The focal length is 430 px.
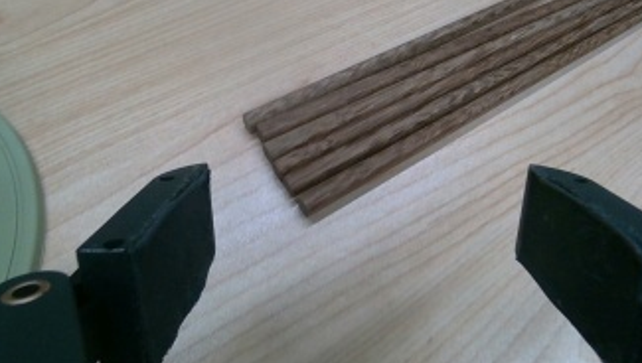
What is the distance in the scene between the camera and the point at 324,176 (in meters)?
0.142

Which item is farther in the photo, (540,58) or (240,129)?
(540,58)

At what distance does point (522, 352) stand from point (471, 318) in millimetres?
16

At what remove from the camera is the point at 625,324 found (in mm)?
66

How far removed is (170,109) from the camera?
15.6 cm

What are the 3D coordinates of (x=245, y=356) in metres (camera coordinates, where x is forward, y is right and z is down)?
(0.119, -0.021, 0.048)

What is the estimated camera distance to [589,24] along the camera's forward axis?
18.6 cm

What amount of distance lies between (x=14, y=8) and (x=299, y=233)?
6.11 inches

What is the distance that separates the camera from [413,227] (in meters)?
0.140

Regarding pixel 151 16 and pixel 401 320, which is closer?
pixel 401 320

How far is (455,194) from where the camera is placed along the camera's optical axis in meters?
0.147

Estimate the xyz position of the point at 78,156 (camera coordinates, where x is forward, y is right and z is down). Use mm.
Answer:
(145, -82, -8)

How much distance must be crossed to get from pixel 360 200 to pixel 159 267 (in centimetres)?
8.2

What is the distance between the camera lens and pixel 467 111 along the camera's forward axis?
15.7 centimetres

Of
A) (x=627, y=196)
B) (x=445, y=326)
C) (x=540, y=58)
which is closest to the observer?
(x=445, y=326)

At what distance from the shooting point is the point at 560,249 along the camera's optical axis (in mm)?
81

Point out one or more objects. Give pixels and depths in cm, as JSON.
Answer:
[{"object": "chopsticks", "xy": [459, 77], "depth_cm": 16.5}]

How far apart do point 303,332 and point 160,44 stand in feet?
0.410
